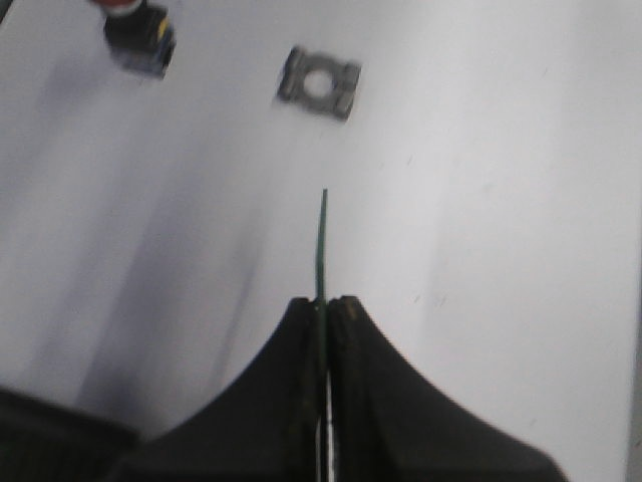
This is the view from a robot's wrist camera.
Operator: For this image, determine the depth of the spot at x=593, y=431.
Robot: 29.4 cm
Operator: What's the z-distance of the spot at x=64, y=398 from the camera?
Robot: 29.5 cm
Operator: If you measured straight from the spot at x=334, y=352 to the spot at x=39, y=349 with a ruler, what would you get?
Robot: 27.3 cm
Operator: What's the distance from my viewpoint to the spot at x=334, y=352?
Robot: 10.1 cm
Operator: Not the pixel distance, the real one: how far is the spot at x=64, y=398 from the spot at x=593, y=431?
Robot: 31.5 cm
